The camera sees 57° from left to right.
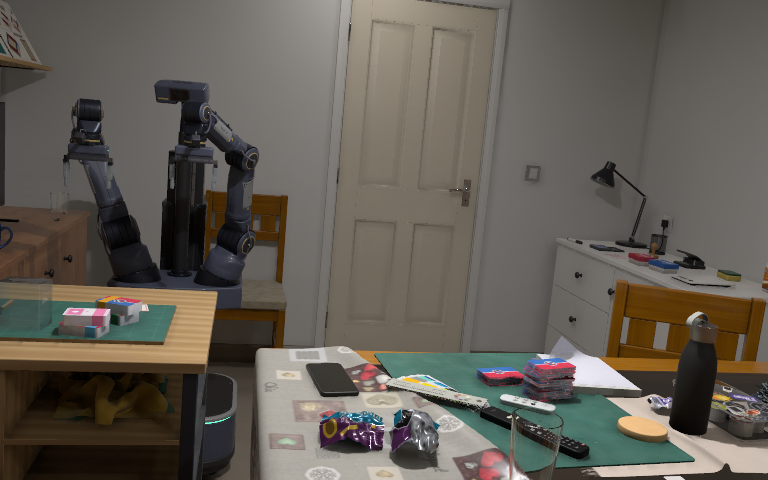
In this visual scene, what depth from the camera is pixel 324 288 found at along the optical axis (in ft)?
12.743

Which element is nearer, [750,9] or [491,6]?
[750,9]

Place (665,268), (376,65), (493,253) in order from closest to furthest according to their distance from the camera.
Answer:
(665,268)
(376,65)
(493,253)

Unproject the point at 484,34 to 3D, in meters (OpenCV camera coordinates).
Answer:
(0.538, -1.101, 3.826)

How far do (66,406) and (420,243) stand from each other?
2583 millimetres

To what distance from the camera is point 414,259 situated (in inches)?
156.62

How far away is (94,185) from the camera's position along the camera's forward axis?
2.449 meters

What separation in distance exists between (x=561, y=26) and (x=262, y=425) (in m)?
3.238

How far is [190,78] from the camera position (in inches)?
141.11

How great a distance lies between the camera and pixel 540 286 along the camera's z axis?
13.569 ft

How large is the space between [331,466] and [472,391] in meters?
0.474

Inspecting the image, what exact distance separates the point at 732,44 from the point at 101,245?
3257mm

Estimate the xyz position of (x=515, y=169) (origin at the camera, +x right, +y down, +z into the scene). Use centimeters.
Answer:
(73.4, -39.3, 398.6)

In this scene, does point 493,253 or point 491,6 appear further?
point 493,253

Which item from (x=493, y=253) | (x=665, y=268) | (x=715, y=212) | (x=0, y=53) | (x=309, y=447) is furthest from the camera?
(x=493, y=253)

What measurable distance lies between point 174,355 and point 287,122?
2389mm

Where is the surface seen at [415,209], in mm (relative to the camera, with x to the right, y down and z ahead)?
(173, -167, 3920)

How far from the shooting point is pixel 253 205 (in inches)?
144.87

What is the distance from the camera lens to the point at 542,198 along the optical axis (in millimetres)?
4045

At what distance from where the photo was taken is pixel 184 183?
2609mm

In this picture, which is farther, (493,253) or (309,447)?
(493,253)

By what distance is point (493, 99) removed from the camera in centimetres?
388.0

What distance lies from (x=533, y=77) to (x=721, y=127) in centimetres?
99.7
